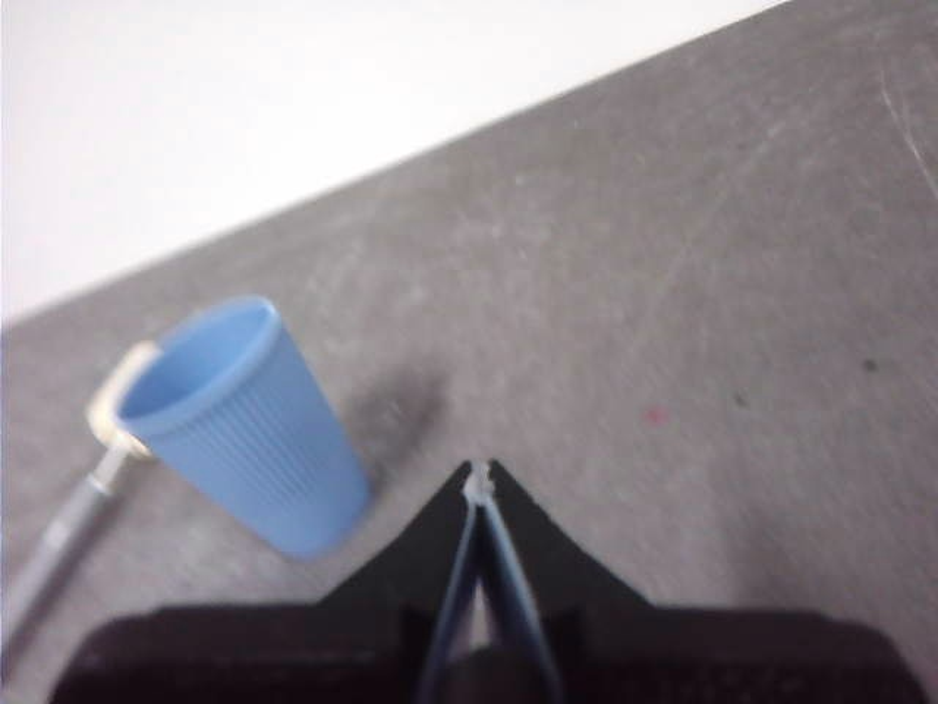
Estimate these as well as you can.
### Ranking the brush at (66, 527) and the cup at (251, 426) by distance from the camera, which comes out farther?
The brush

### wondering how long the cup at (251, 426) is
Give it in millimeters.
127mm

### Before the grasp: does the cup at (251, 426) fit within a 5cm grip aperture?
Nope

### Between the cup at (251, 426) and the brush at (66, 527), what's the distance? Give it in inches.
9.2in

